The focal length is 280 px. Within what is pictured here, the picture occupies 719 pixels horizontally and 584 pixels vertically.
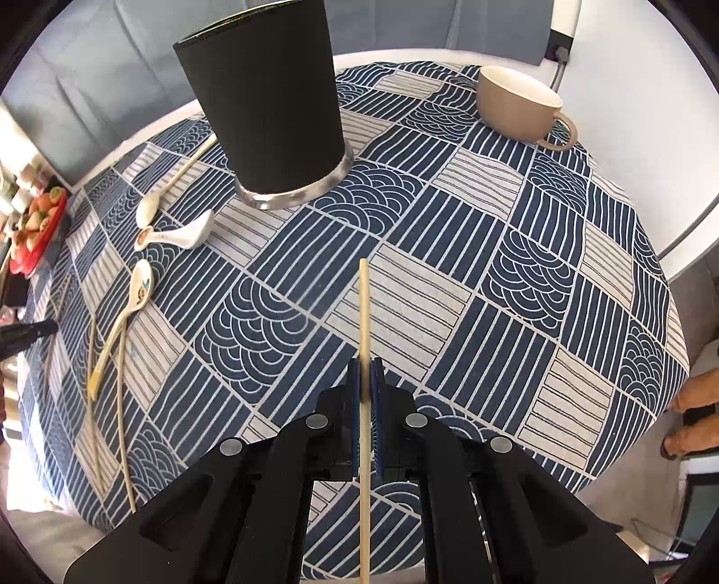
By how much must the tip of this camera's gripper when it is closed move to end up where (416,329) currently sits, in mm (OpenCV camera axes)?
(36, -16, 44)

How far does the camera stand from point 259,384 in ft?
0.55

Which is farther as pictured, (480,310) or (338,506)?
(480,310)

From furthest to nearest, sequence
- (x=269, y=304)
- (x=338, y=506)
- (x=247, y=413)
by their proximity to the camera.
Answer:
(x=269, y=304) → (x=247, y=413) → (x=338, y=506)

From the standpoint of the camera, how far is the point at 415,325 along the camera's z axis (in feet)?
0.57

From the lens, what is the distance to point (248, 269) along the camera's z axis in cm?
20.0

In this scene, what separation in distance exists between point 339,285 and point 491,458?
5.82 inches

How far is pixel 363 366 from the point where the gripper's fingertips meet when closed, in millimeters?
15

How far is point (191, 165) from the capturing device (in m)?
0.27

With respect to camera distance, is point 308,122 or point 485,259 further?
point 485,259

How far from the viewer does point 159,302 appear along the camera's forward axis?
197mm

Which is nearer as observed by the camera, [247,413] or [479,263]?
[247,413]

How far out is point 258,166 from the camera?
187 millimetres

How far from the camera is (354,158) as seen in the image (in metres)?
0.24

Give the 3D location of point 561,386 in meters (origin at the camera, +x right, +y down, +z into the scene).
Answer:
(0.142, 0.061, 0.148)

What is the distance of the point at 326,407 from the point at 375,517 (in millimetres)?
106

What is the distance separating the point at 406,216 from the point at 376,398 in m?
0.15

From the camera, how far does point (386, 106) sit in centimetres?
27.7

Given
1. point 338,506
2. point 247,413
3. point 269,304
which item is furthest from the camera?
point 269,304

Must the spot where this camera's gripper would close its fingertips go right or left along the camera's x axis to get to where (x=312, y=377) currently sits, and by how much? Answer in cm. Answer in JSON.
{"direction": "left", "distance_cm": 3.0}

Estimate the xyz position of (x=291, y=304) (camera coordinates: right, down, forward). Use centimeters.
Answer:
(-4.6, 0.4, 18.6)

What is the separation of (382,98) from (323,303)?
0.28 metres

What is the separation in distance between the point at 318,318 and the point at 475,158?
0.22 metres

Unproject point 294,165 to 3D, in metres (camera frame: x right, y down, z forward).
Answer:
(-0.050, -0.103, 0.192)

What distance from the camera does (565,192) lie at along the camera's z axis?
213 mm

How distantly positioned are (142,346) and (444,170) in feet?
1.02

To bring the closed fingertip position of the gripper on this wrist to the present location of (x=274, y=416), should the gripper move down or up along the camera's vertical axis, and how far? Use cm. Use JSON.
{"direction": "down", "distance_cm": 3.8}
